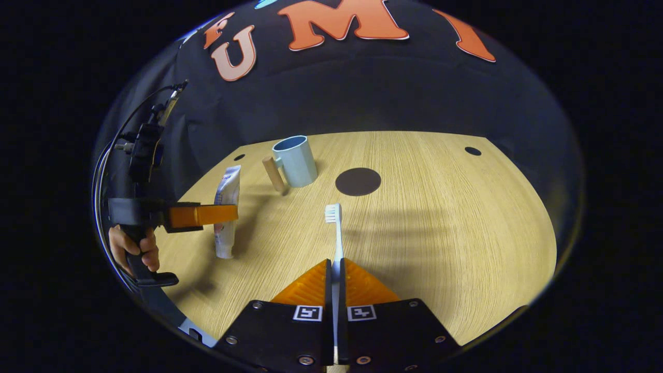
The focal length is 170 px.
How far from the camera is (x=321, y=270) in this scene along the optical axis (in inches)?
4.88

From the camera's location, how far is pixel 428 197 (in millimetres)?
263

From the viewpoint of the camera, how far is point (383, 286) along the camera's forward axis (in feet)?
0.307

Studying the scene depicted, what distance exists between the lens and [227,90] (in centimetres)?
46.5

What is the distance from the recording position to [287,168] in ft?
1.055

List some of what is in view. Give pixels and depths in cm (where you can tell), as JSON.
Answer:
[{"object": "tube", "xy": [229, 188]}, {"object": "white toothbrush", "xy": [335, 217], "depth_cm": 17.1}, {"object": "wooden desktop", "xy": [440, 217], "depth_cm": 22.3}, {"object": "cup", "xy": [296, 160], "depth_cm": 31.1}, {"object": "dark round coaster", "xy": [358, 182], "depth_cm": 33.0}]

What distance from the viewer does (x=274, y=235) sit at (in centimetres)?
25.8

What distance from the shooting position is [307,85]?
42.4 cm

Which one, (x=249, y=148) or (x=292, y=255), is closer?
(x=292, y=255)

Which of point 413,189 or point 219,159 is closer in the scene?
point 413,189

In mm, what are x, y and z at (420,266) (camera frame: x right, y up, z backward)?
(111, -110, -173)

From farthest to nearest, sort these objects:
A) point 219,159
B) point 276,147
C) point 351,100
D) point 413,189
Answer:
point 219,159, point 351,100, point 276,147, point 413,189

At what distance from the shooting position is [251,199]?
0.350 metres

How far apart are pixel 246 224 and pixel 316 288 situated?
251 mm

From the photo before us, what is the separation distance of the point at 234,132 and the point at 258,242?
67.6 centimetres

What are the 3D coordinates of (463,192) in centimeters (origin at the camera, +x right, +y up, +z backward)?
(24.8, -0.4, -24.8)

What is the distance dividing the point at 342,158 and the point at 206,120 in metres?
0.731

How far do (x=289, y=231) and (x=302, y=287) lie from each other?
17.3cm
